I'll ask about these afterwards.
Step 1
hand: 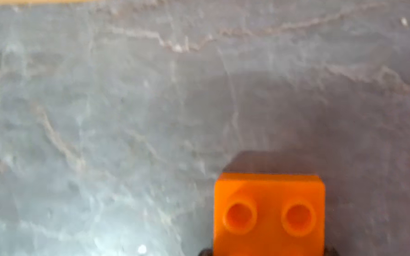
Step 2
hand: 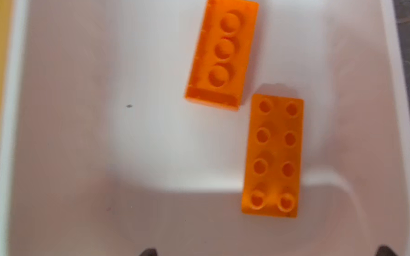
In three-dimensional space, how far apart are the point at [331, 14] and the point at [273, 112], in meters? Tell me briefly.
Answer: Just about 0.073 metres.
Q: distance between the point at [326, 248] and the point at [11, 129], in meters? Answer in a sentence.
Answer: It's about 0.151 metres.
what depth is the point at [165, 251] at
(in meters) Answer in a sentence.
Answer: That's 0.183 metres.
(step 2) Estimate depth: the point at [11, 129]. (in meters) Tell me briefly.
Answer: About 0.133 metres from the camera.
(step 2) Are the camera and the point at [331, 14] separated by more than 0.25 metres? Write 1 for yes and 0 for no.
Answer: 0
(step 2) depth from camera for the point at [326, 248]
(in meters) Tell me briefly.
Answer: Approximately 0.161 metres.
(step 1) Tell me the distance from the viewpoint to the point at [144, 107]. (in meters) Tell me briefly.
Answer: Roughly 0.104 metres.
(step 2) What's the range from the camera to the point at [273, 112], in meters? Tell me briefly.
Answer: Close to 0.168 metres.
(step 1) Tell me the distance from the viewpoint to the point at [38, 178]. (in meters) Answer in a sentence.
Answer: The camera is 0.113 metres from the point at [38, 178].
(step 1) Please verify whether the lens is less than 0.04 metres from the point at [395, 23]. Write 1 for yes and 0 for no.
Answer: 0
